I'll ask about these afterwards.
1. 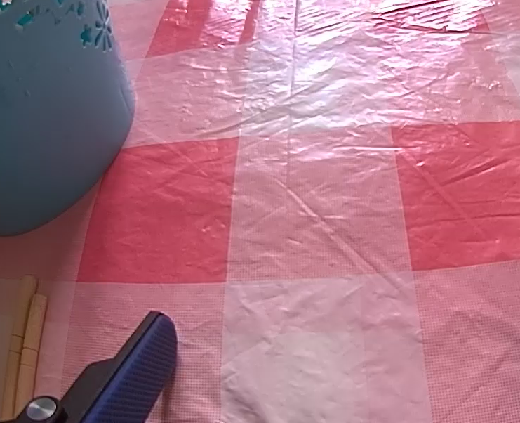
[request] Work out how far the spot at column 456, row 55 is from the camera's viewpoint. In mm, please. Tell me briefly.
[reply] Maybe 160 millimeters.
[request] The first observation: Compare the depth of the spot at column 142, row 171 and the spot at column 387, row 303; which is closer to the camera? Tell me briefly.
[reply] The spot at column 387, row 303.
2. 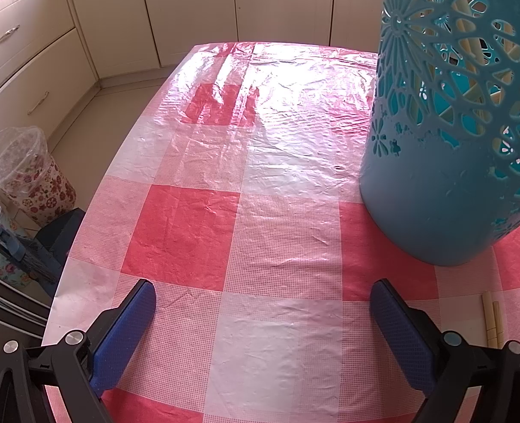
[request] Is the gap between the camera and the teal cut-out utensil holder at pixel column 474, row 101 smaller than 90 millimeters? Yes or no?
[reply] yes
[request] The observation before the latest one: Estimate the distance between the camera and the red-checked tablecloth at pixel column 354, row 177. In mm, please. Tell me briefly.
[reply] Somewhere near 138 millimeters.
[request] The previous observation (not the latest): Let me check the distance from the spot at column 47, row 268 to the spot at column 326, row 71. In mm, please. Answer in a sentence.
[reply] I'd say 131 millimeters.
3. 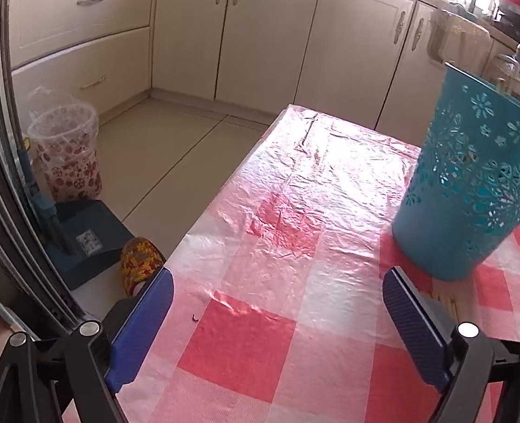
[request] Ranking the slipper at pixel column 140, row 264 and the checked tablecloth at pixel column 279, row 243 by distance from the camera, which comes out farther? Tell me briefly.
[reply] the slipper
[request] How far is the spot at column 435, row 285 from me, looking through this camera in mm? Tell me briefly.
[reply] 202 millimeters.
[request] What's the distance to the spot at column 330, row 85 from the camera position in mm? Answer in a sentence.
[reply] That's 1049 millimeters.
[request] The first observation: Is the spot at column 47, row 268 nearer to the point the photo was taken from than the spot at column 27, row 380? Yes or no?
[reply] no
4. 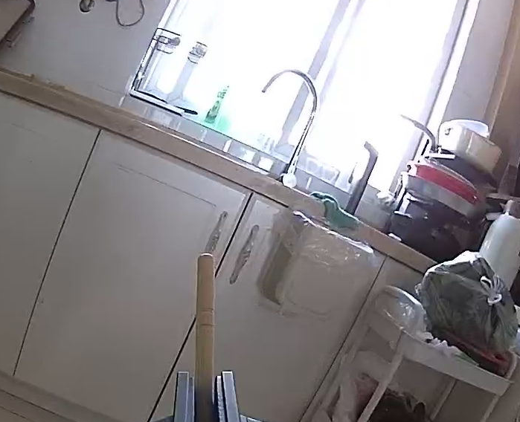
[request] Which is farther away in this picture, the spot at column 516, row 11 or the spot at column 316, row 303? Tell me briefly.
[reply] The spot at column 516, row 11, I'd say.
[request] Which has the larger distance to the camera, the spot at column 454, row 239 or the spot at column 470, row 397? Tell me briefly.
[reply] The spot at column 454, row 239, I'd say.
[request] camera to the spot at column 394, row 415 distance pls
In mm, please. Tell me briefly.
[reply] Depth: 1007 millimeters.
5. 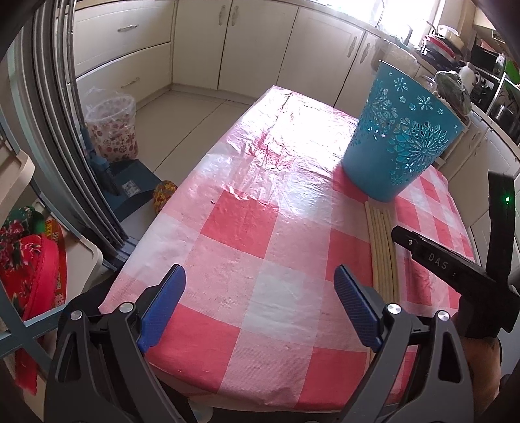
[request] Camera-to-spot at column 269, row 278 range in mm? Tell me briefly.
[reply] About 143 millimeters.
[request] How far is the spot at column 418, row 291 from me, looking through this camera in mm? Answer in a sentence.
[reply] It's 160 millimeters away.
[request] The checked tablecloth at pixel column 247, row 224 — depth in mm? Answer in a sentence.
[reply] The camera is 166 millimeters from the checked tablecloth at pixel column 247, row 224.
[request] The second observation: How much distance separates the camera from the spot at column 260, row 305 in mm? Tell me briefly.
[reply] About 109 millimeters.
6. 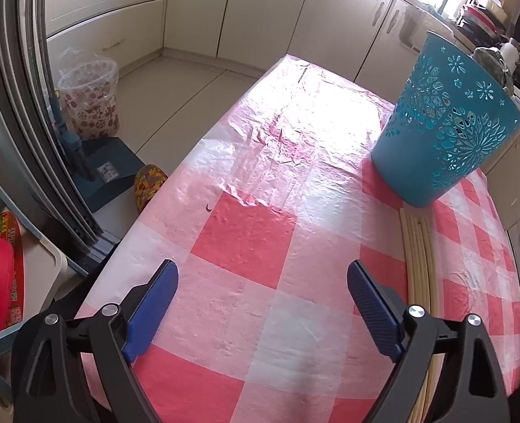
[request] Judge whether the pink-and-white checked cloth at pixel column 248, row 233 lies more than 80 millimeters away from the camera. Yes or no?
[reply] yes
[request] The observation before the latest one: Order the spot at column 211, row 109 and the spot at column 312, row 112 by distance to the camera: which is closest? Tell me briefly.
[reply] The spot at column 312, row 112, I think.
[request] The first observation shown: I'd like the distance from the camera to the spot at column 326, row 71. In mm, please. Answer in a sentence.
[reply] It's roughly 167 millimeters from the lens.
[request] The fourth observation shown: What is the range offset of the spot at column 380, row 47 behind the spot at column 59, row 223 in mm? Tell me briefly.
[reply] Around 716 millimeters deeper.
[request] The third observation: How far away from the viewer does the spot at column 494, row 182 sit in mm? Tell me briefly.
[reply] About 138 millimeters.
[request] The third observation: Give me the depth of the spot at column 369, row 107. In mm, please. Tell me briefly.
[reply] Estimated at 1054 millimeters.
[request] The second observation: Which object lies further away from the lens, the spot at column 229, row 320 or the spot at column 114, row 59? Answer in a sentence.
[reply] I'd go with the spot at column 114, row 59.
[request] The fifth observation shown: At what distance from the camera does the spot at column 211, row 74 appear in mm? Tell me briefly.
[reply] Estimated at 1021 millimeters.
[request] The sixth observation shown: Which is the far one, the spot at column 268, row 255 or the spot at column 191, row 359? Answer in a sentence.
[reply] The more distant is the spot at column 268, row 255.
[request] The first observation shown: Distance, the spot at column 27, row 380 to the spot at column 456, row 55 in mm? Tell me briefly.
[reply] Roughly 205 millimeters in a straight line.
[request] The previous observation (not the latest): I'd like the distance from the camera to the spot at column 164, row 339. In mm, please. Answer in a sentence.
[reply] The camera is 97 millimeters from the spot at column 164, row 339.
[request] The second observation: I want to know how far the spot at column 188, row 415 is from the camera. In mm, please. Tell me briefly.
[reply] Depth: 81 millimeters.
